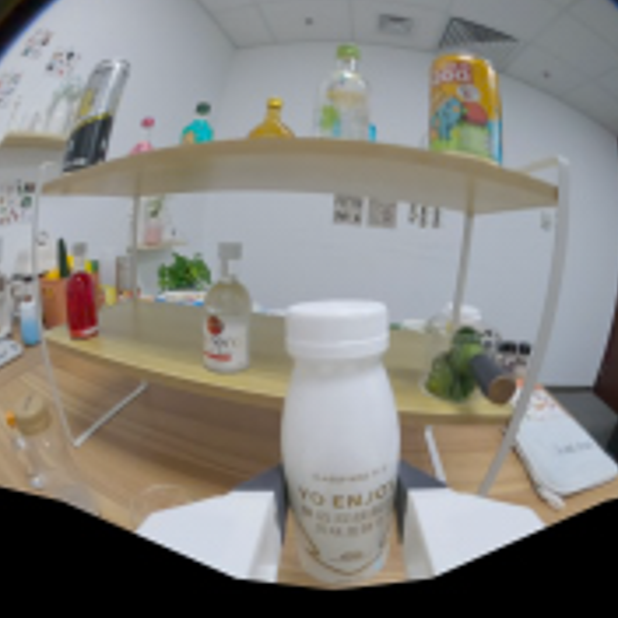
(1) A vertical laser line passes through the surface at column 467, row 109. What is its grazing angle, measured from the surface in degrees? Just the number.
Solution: 1
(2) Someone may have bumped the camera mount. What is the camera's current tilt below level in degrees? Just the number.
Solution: 15
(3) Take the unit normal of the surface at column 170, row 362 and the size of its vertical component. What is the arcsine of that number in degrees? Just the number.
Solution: 89
